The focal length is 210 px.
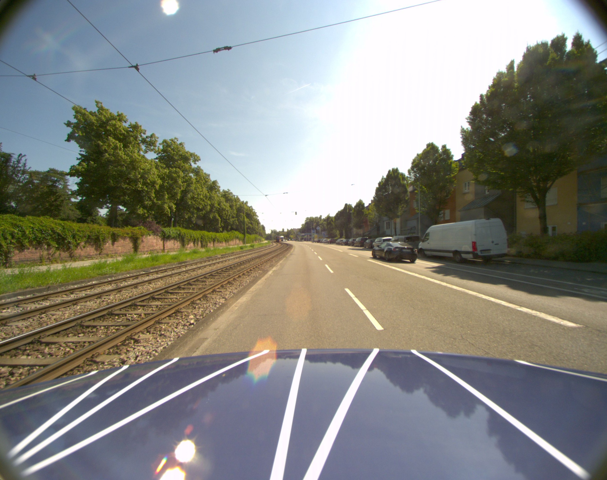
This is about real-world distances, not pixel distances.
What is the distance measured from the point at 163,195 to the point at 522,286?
102 feet

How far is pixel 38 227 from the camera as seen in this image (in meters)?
12.0

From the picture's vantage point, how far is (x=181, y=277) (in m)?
9.91

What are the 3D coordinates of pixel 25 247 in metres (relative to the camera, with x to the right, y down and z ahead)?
(-15.18, 0.25, 11.59)

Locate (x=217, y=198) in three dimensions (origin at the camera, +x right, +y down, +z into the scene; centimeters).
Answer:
(-1893, -941, 4628)

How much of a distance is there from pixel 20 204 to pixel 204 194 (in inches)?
736

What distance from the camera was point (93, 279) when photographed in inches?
336

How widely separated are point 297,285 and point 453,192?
26.9m

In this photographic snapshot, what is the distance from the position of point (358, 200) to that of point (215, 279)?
165 ft

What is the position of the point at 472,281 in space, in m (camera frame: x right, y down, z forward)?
(6.05, 1.42, 7.68)

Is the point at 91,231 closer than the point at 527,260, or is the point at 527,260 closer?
the point at 527,260

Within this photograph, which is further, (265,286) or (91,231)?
(91,231)

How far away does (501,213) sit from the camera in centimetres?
1815

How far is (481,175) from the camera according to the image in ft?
48.4

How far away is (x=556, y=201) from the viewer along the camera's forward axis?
1529 cm

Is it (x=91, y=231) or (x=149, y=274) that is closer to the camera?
(x=149, y=274)

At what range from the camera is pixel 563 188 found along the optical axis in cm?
1481

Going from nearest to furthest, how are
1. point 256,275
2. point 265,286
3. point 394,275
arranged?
1. point 265,286
2. point 394,275
3. point 256,275

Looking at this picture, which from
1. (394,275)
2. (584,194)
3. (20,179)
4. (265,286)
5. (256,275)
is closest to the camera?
(265,286)

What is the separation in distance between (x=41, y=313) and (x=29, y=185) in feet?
76.0

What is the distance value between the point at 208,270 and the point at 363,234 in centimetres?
4656

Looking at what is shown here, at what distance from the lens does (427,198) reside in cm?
2513

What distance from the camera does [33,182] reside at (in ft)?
65.4
